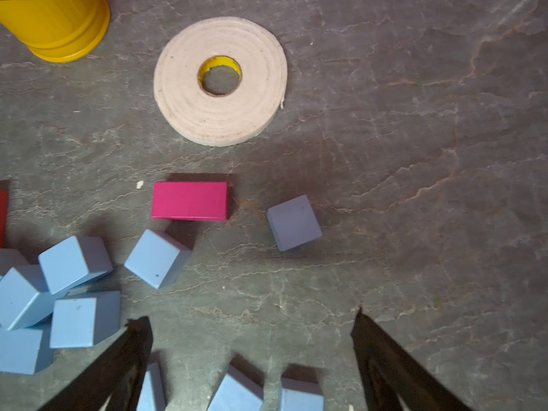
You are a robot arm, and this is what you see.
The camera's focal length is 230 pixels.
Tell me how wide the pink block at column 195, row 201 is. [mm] about 29 millimetres
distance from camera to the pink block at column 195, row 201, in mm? about 185 millimetres
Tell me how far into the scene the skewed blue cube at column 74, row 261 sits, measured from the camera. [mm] about 166 millimetres
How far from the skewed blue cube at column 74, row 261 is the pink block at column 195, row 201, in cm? about 9.4 centimetres
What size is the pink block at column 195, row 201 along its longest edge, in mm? about 60 millimetres
